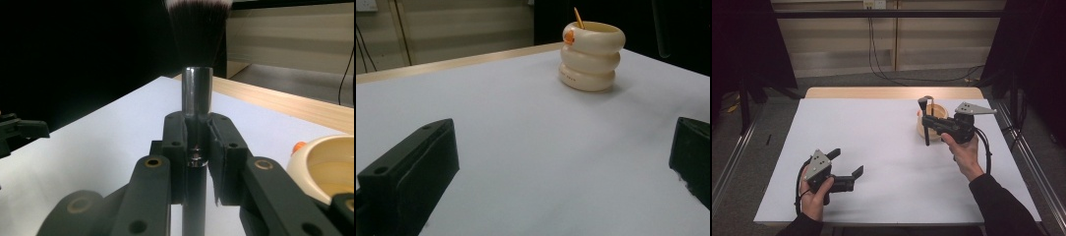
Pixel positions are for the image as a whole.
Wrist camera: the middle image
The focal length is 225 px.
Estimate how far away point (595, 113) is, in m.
0.328
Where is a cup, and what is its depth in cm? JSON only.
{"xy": [591, 58], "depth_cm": 34.9}
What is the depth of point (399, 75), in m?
0.426
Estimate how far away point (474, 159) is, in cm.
23.3
